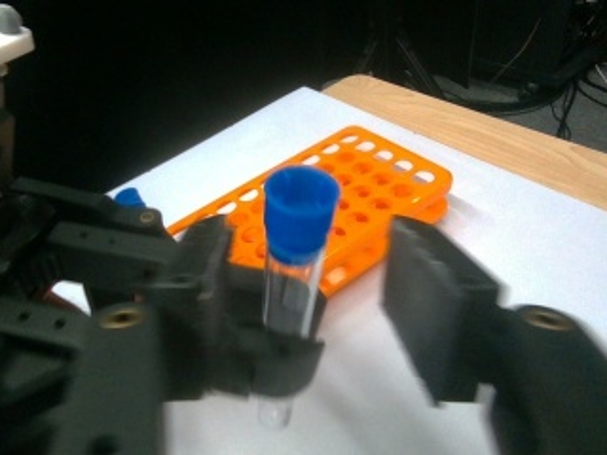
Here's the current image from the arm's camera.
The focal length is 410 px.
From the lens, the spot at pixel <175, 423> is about 27 cm away.
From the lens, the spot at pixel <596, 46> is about 158 cm away.
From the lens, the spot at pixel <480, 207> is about 37 cm away.
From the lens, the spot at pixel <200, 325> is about 7 cm away.
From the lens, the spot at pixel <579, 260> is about 31 cm away.
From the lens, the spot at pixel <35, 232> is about 12 cm away.
